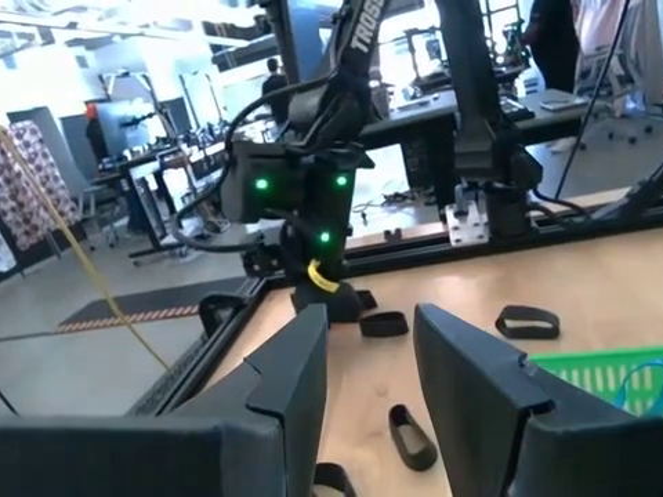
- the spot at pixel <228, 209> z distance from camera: 0.421 m.
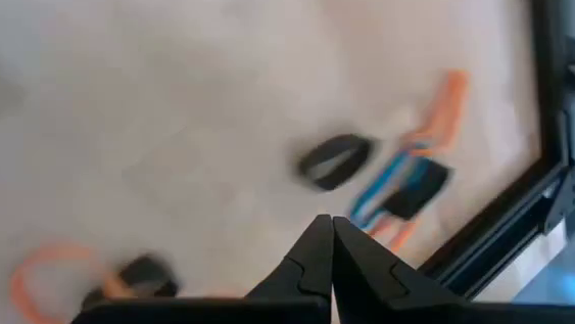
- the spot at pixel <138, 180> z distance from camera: 0.180 m.
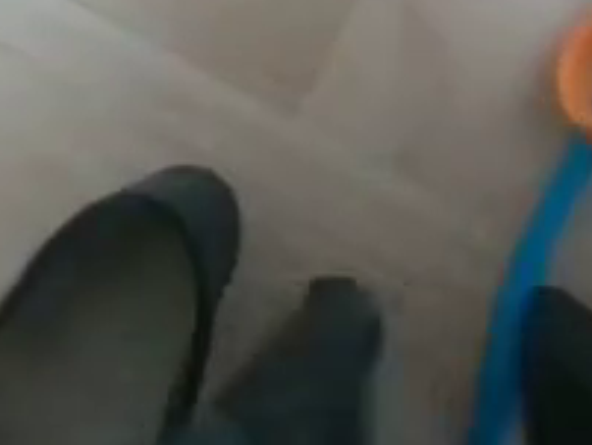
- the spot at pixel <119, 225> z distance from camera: 0.091 m.
